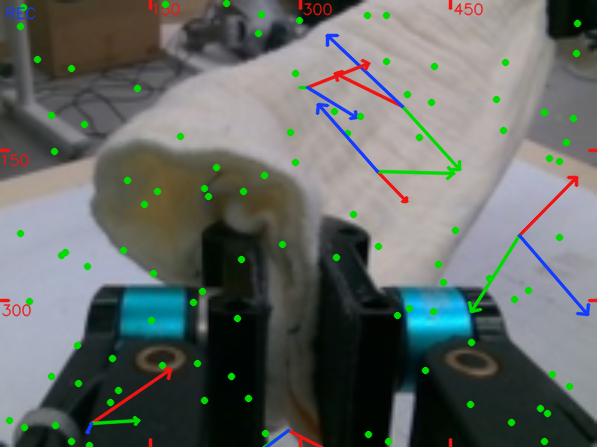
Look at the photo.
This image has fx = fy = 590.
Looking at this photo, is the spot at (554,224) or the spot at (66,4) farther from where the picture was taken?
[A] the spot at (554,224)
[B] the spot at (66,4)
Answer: B
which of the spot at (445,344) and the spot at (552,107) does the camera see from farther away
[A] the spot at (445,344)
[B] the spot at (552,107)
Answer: B
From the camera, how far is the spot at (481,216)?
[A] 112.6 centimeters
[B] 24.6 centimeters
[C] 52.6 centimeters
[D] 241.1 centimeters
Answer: C
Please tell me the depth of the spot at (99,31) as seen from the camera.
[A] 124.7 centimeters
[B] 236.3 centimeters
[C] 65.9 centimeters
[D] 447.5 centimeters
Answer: B
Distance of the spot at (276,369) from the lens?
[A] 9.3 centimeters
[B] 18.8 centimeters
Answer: A
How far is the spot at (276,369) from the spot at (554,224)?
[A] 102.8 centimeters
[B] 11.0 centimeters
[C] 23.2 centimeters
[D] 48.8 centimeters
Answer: D
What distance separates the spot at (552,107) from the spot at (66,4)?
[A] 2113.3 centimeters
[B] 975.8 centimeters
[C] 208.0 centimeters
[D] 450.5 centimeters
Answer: C
